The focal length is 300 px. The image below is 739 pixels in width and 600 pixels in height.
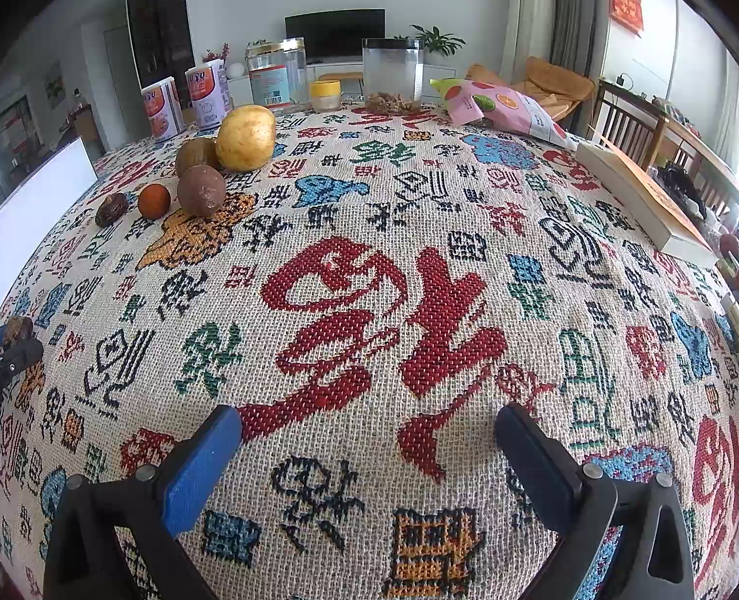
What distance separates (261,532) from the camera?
7.8 centimetres

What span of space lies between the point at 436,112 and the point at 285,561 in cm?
48.8

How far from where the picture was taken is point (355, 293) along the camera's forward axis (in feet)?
0.485

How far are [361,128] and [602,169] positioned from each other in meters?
0.299

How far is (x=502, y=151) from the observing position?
283mm

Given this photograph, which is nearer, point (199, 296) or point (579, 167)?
point (199, 296)

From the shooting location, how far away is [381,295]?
146 mm

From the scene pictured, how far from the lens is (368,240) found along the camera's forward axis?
0.566 feet

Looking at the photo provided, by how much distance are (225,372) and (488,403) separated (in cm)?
11.3

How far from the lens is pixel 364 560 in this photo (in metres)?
0.073

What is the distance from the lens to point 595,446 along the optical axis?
0.092 metres

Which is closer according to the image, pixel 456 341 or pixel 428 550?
pixel 428 550

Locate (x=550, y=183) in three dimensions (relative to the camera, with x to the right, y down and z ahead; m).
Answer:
(0.168, -0.112, 0.229)

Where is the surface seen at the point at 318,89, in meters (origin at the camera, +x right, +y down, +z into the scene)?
(-0.072, -0.305, 0.351)

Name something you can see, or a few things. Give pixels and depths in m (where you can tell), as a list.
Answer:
- book (641, 200)
- pink snack bag (504, 110): 0.301 m

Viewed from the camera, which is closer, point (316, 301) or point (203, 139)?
point (316, 301)

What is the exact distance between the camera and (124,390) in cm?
11.1

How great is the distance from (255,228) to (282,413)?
0.122 metres
